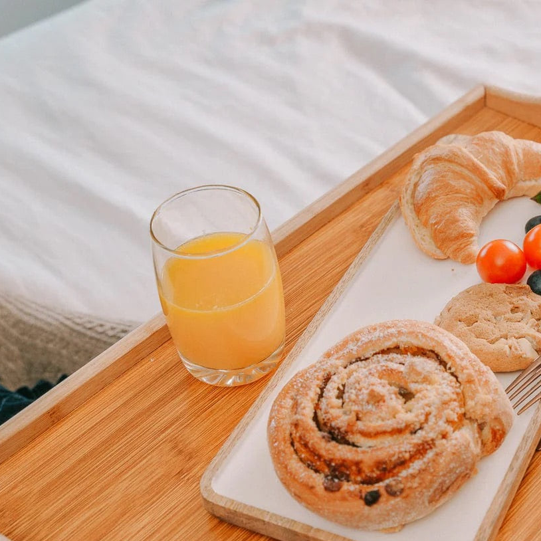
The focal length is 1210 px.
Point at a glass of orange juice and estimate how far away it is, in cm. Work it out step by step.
Pixel: (218, 284)
Opposite edges: (199, 187), (240, 382)
Size in the image = sqrt((240 - 199)^2 + (382 - 187)^2) = 199 px
True size: about 11.5 cm
Depth = focal length * true size / size in the image = 1210 * 11.5 / 199 = 69.9 cm
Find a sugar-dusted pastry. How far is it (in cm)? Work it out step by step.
Pixel: (386, 424)
Opposite edges: (276, 474), (496, 378)
Size in the image = sqrt((496 - 276)^2 + (474 - 378)^2) = 240 px
True size: about 12.6 cm
Depth = focal length * true size / size in the image = 1210 * 12.6 / 240 = 63.5 cm
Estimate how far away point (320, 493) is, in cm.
61.7
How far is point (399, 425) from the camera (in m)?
0.63
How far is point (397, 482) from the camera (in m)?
0.61
